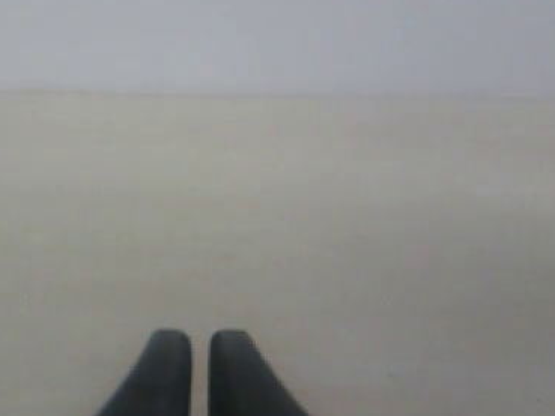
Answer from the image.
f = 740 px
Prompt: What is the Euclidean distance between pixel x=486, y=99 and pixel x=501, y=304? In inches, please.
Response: 11.9 inches

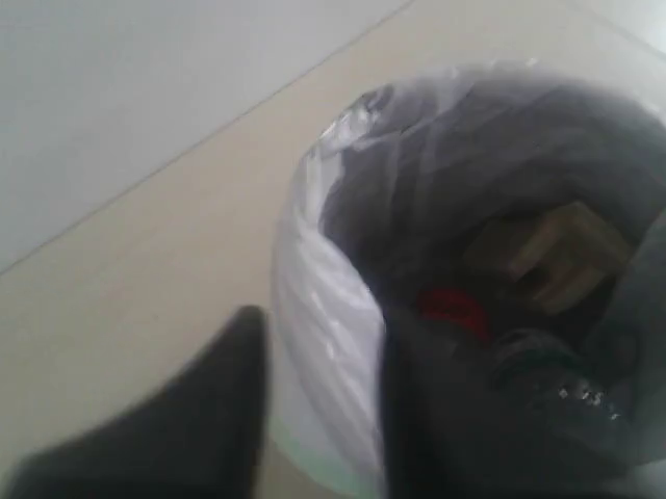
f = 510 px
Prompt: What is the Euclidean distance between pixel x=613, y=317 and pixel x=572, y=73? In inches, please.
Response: 15.6 inches

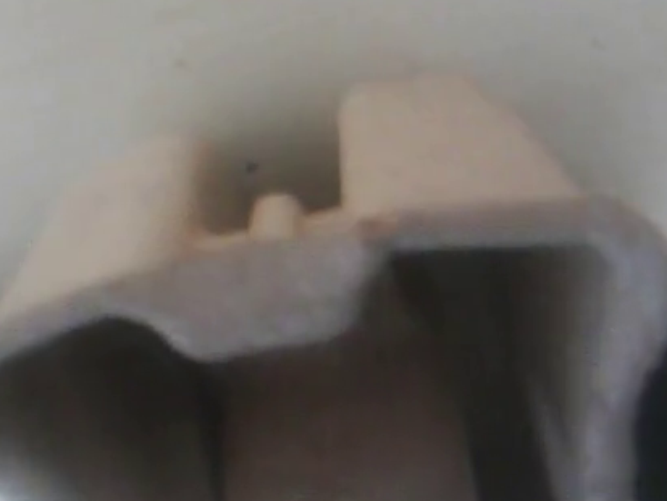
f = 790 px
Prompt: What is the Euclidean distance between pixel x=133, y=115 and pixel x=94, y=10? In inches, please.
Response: 0.6 inches

